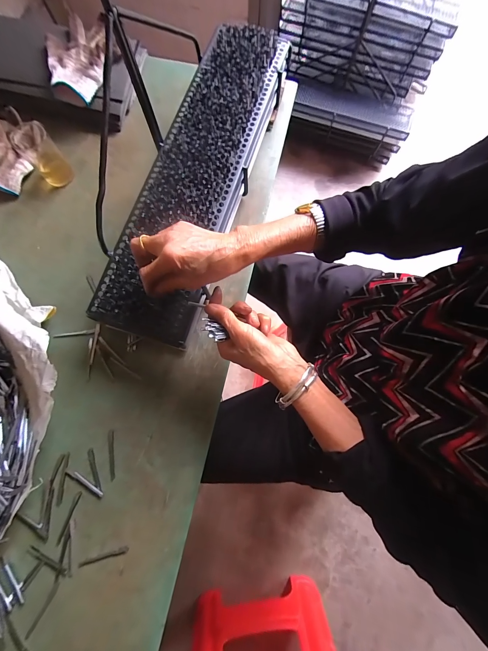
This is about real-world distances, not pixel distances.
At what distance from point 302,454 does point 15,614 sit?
17.14 inches

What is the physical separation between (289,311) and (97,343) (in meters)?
0.36

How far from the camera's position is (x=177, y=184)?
41.1 centimetres

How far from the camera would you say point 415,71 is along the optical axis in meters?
1.06

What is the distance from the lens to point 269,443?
0.47 m

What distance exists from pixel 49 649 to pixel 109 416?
287 millimetres

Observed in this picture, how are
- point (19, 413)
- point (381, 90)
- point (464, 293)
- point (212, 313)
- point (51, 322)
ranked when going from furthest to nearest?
point (381, 90), point (51, 322), point (19, 413), point (212, 313), point (464, 293)

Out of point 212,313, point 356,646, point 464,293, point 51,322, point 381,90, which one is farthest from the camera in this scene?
point 381,90

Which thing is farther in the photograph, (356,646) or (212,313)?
(356,646)

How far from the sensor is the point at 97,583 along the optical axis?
1.181 ft

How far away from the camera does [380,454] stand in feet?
0.88

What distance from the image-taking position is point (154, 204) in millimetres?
403

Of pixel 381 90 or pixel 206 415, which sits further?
pixel 381 90

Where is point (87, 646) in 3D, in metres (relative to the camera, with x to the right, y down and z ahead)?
(-0.203, 0.417, 0.344)

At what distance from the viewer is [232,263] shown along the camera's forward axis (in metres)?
0.31

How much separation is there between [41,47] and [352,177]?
1154mm

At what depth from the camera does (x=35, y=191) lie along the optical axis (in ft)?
1.66

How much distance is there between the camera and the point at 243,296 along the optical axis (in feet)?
1.51

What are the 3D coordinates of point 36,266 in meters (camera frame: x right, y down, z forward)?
(-0.369, -0.105, 0.471)

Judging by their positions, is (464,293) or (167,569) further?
(167,569)

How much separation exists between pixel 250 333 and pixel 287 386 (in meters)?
0.07

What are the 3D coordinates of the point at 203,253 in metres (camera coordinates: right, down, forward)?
(-0.045, -0.081, 0.299)

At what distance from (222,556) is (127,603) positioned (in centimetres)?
60.9
